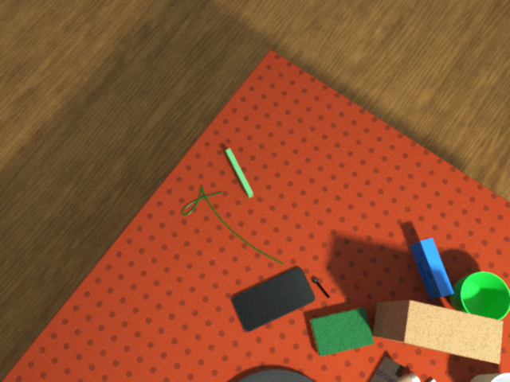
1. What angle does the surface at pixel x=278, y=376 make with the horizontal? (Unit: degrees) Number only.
8
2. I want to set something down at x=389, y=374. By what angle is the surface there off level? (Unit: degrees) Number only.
67
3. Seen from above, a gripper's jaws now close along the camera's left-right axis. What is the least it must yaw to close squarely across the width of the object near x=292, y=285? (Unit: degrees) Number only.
66
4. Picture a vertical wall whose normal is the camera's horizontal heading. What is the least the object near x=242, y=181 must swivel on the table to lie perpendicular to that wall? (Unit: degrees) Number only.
26
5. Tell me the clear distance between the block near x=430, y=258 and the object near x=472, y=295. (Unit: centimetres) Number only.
0.5
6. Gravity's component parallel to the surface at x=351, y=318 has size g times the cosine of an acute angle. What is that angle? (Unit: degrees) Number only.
90
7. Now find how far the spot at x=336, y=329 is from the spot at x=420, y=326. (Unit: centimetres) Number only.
18.7
